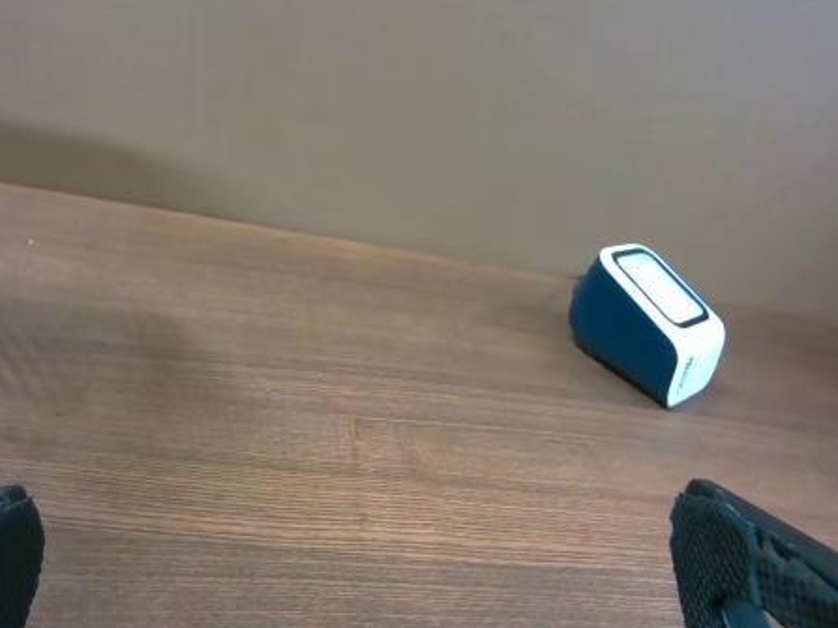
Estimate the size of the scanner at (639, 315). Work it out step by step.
True size ≈ 12.7 cm
Edge pixels: (583, 277), (716, 368)
Apparent size = √((716 - 583)² + (368 - 277)²) = 161 px
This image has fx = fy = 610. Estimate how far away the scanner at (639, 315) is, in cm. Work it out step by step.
Distance from the camera = focal length × true size / apparent size = 610 × 12.7 / 161 = 48.1 cm
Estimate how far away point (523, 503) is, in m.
0.360
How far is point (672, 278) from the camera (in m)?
0.524
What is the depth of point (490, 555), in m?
0.320
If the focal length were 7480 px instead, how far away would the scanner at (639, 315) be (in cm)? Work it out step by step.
Distance from the camera = focal length × true size / apparent size = 7480 × 12.7 / 161 = 590.0 cm
